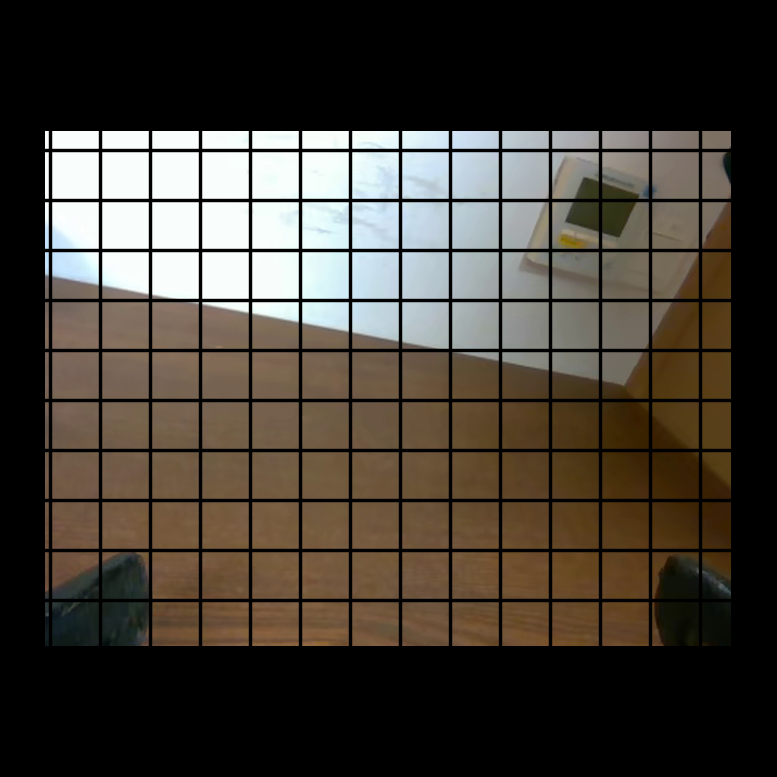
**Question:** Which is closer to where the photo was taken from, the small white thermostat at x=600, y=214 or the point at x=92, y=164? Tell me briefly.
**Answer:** The point at x=92, y=164 is closer.

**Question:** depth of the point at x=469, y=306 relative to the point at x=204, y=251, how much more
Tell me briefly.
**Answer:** It's 0.087 meters deeper.

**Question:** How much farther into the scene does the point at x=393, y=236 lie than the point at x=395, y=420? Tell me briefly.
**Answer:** It's 0.110 meters deeper.

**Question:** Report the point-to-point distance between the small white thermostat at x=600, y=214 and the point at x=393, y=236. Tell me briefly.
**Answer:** I get 0.263 meters.

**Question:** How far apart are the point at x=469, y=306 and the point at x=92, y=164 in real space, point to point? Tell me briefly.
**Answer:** Just about 0.444 meters.

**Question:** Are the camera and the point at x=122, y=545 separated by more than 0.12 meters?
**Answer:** yes

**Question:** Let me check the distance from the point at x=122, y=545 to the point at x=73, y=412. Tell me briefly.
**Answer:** Around 0.137 meters, point to point.

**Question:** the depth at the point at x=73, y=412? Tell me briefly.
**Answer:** Approximately 0.371 meters.

